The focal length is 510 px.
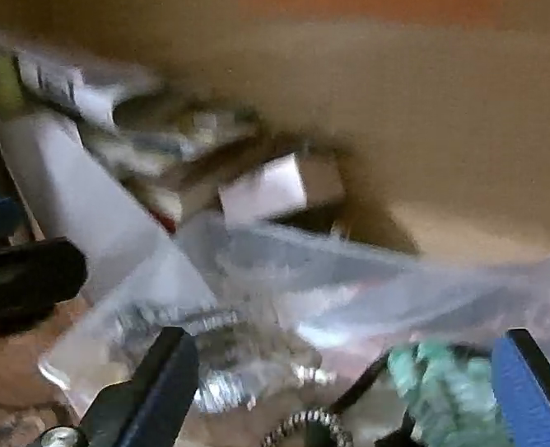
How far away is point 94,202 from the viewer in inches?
14.21

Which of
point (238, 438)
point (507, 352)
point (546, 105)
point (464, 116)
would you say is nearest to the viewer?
point (507, 352)

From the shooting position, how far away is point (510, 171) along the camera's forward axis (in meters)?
0.34

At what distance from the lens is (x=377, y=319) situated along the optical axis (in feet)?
1.10

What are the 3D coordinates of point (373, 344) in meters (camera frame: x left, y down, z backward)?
(-0.064, 0.081, -0.328)

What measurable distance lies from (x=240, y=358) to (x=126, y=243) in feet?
0.58

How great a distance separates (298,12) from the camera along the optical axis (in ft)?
1.20

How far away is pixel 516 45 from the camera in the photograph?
11.55 inches

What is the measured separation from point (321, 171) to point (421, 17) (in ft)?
0.44

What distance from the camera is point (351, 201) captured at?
420 mm

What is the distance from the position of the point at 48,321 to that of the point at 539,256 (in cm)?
39.1

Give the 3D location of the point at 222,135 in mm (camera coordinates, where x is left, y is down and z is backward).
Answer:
(39, -65, -373)

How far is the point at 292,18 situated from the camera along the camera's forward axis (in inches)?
14.60

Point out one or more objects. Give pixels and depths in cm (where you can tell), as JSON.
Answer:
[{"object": "green glove", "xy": [460, 429], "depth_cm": 18.6}, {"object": "speckled cord", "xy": [312, 437]}]

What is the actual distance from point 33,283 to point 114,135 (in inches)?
9.89

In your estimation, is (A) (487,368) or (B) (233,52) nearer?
(A) (487,368)

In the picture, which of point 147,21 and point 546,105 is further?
point 147,21

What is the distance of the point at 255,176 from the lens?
1.204 feet
